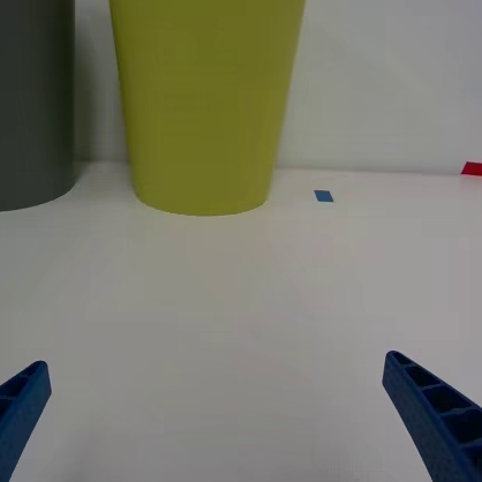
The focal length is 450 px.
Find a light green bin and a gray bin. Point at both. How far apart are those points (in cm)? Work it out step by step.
Light green bin: pixel (204, 72), depth ≈ 39.7 cm
Gray bin: pixel (8, 42), depth ≈ 38.9 cm
Offset across the image ≈ 17.1 cm
Depth offset = 39.7 − 38.9 = 0.8 cm
Straight-line distance = √(offset across the image² + depth offset²) = √(17.1² + 0.8²) = 17.1 cm
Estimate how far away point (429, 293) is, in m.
0.349
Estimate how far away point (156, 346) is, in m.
0.281
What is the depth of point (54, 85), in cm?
44.1
